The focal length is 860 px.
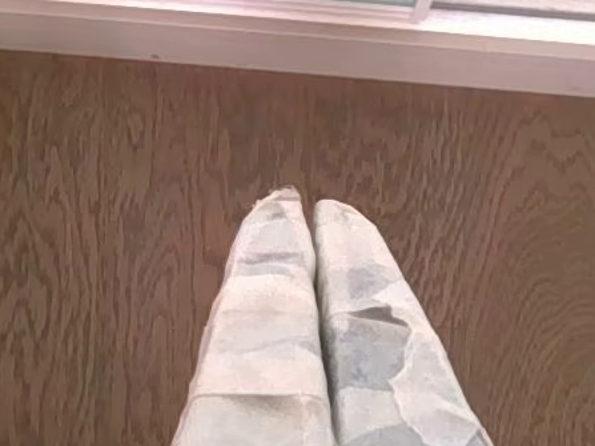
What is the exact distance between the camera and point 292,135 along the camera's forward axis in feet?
2.418

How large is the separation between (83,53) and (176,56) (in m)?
0.082

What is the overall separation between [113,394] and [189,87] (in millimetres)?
271

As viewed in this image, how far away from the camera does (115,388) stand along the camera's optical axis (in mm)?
653

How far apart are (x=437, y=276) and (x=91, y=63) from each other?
347 mm

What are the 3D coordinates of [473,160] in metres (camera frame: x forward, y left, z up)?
(0.743, -0.147, 0.052)

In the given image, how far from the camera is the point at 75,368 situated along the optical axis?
655mm

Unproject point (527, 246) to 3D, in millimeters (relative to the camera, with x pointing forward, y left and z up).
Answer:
(723, -188, -21)

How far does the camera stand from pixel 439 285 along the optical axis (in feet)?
2.316

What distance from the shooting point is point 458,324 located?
69.7cm

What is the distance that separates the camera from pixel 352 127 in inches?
29.28

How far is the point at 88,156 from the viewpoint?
28.13 inches

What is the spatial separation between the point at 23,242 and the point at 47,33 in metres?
0.182

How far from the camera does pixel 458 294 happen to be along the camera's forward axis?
0.705 m

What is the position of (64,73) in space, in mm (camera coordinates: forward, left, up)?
(737, 203, 129)

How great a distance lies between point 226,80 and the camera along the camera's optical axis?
748mm

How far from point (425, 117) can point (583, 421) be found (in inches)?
11.02
